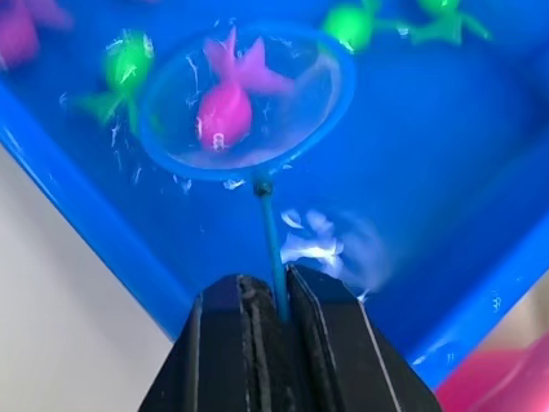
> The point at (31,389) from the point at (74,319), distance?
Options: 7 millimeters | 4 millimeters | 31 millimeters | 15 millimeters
31 millimeters
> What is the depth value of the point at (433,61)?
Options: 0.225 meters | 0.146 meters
0.225 meters
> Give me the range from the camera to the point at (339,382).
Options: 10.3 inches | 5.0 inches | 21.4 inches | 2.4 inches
2.4 inches
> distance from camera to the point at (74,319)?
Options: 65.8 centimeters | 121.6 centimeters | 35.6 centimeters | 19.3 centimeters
19.3 centimeters
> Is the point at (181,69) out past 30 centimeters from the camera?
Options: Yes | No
No
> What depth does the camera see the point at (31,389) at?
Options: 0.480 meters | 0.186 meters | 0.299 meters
0.186 meters
